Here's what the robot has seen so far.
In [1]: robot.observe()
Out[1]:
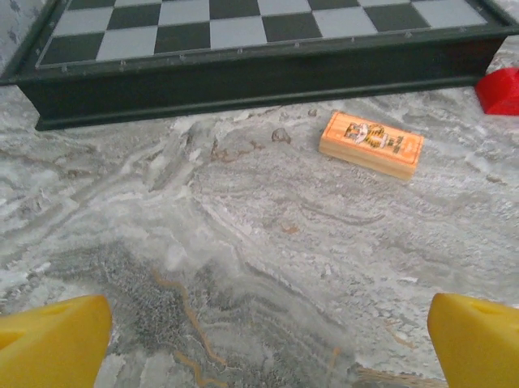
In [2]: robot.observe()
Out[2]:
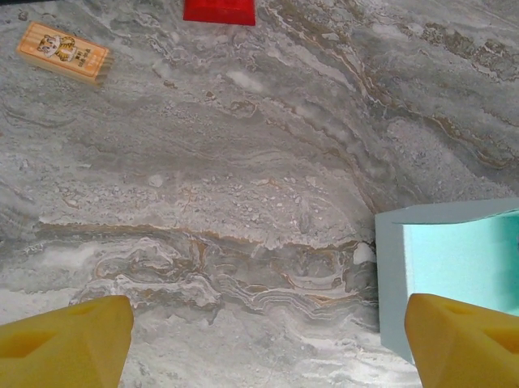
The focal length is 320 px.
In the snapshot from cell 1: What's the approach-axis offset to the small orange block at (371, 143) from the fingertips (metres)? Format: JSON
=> {"answer_m": 0.126}
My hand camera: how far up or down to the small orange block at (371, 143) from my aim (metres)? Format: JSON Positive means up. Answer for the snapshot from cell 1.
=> {"up_m": 0.015}
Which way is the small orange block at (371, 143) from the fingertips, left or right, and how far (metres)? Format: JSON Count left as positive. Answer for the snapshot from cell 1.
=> {"left_m": -0.065}
